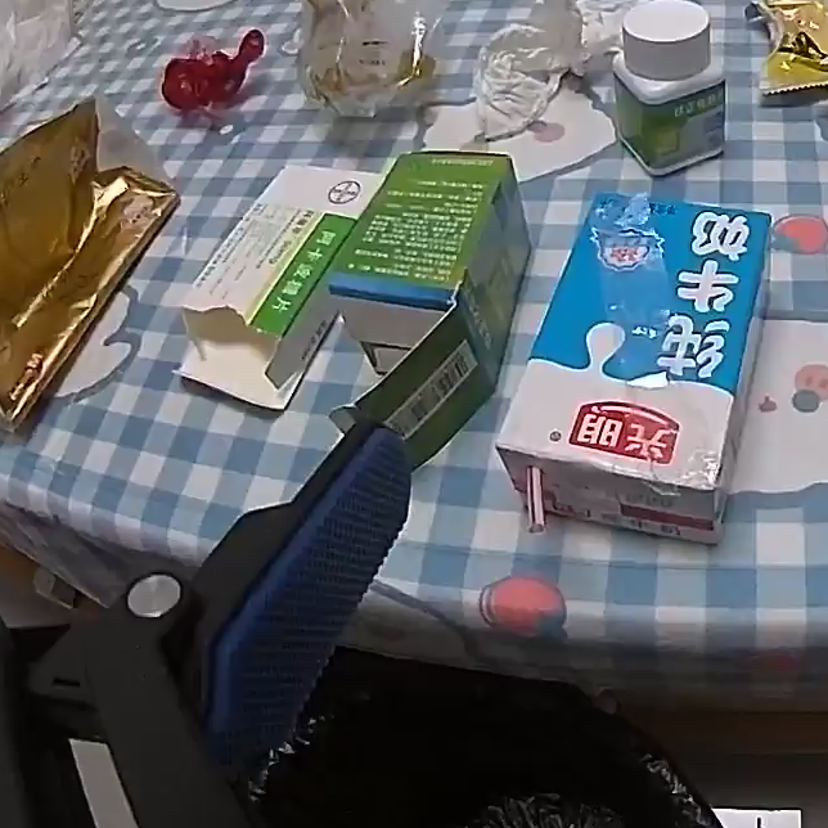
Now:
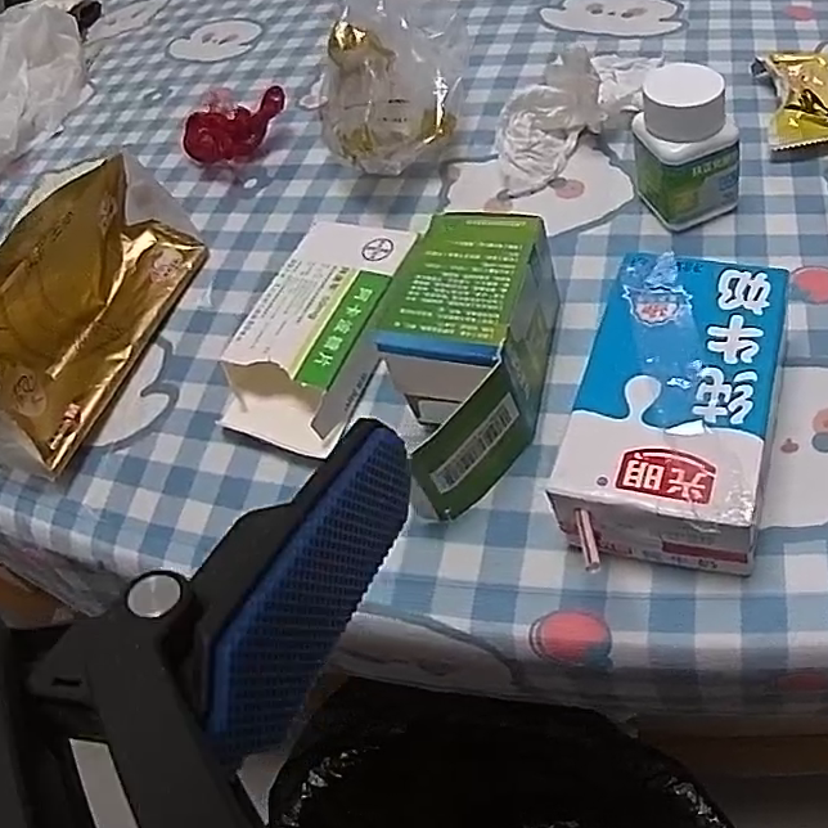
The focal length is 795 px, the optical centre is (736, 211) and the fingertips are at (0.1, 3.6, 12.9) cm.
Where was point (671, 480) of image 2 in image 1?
[630, 436]
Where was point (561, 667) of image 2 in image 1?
[512, 638]
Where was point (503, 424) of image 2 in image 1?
[459, 374]
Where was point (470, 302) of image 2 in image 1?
[428, 243]
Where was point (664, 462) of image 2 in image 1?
[623, 417]
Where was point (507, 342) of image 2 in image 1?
[464, 286]
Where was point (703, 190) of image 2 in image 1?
[686, 133]
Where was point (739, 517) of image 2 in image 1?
[702, 479]
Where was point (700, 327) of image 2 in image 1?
[671, 272]
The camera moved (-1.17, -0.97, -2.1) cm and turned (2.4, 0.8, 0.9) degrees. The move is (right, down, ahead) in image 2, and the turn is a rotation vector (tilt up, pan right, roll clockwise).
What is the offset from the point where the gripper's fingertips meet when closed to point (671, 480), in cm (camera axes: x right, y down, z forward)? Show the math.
Match in image 1: (630, 436)
Lens distortion: small
Without the rotation = (630, 436) rotated by (-2.4, -0.8, -0.9) degrees = (621, 475)
Shift in x = 621 - 671 = -50 px
Pixels from centre = 621 - 736 = -115 px
Depth = (focal length * move right - pixels from centre * move ahead) / shift = (795 * (-1.17) - (-115) * (-2.1)) / (-50) = (-930.15 - 241.5) / (-50) = -1171.65 / (-50) = 23.4 cm
Right of the camera ~ -2.0 cm
Down from the camera ~ 8.3 cm
Offset = (right, down, depth) - fingertips = (-2.0, 8.3, 23.4) - (0.1, 3.6, 12.9) = (-2.1, 4.7, 10.5) cm
Between the fingers? no
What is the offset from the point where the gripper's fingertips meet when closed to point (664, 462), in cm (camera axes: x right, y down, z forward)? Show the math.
Match in image 1: (623, 417)
Lens distortion: small
Without the rotation = (623, 417) rotated by (-2.4, -0.8, -0.9) degrees = (614, 455)
Shift in x = 614 - 664 = -50 px
Pixels from centre = 614 - 736 = -122 px
Depth = (focal length * move right - pixels from centre * move ahead) / shift = (795 * (-1.17) - (-122) * (-2.1)) / (-50) = (-930.15 - 256.2) / (-50) = -1186.35 / (-50) = 23.7 cm
Right of the camera ~ -2.3 cm
Down from the camera ~ 7.8 cm
Offset = (right, down, depth) - fingertips = (-2.3, 7.8, 23.7) - (0.1, 3.6, 12.9) = (-2.4, 4.2, 10.8) cm
Between the fingers? no
